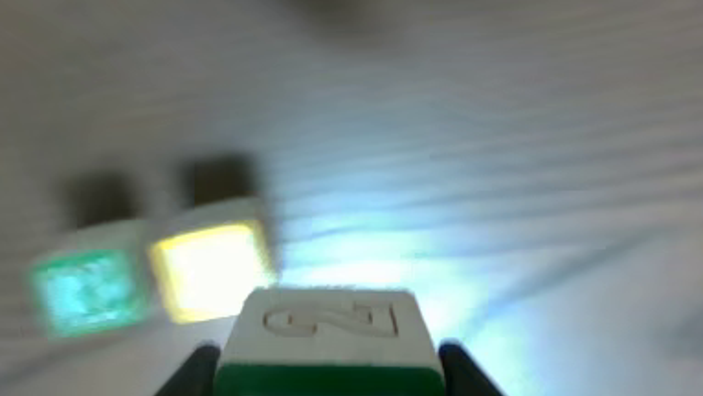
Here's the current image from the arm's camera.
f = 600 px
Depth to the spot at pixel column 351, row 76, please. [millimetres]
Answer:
Around 204 millimeters.
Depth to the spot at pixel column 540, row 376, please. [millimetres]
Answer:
Around 240 millimeters.
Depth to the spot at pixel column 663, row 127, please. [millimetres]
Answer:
Around 210 millimeters.
